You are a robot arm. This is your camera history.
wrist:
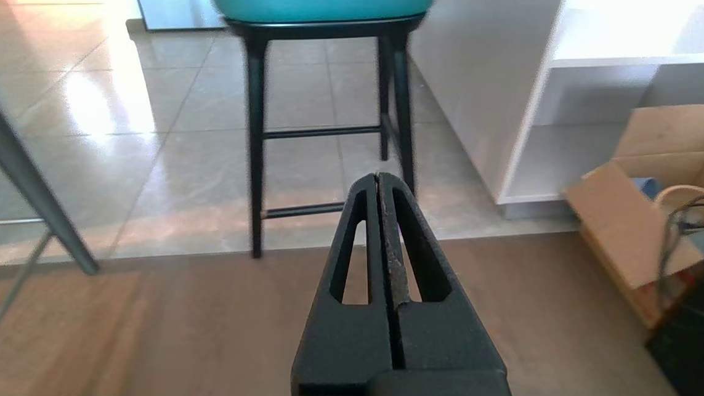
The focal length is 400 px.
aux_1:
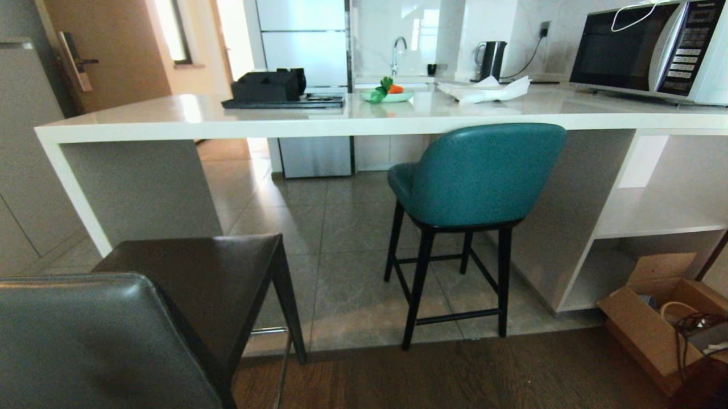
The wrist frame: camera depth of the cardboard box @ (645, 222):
0.795 metres
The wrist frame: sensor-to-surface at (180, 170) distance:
1.259 metres
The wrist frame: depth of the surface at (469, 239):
1.048 metres
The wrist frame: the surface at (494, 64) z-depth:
0.966 metres
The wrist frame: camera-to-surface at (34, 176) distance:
0.743 metres
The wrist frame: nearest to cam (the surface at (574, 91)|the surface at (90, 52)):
The surface at (574, 91)
